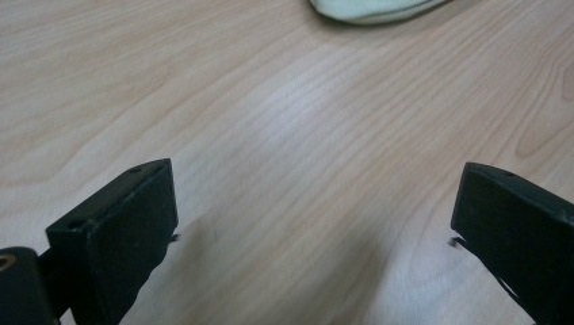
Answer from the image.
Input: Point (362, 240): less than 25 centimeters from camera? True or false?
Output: True
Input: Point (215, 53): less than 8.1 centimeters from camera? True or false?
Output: False
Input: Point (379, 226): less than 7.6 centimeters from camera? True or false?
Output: False
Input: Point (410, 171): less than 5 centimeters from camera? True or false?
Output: False
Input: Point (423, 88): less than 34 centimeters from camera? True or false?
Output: True
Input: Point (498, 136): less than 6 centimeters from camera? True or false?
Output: False
